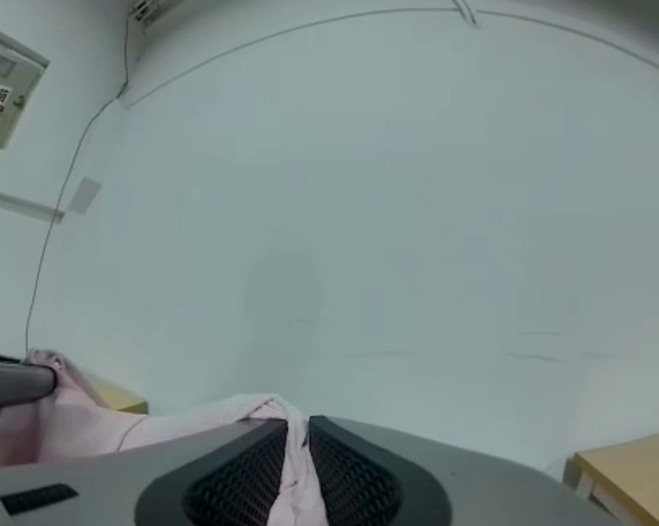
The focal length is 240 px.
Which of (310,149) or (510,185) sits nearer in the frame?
(510,185)

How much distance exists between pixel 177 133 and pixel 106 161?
0.494 metres

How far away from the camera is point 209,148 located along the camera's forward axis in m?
0.690

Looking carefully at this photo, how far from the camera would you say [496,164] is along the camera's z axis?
19.42 inches

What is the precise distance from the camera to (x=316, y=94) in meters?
0.634

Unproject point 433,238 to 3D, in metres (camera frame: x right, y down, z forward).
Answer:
(0.220, -0.054, 0.503)

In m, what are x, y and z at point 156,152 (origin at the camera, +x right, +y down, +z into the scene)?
(-0.636, -0.434, 0.754)

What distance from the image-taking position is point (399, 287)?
503mm

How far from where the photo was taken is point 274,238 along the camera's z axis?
1.935 feet

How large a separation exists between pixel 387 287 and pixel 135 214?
0.888 meters

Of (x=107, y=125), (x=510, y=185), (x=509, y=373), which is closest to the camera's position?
(x=509, y=373)

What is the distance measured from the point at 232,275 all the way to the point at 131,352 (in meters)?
0.499

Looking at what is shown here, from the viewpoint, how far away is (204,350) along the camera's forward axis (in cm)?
58.3

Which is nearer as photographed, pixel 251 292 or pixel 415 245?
pixel 415 245

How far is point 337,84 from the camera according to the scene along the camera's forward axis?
0.623 m

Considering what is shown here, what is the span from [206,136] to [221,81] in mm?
253

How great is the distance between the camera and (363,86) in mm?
604
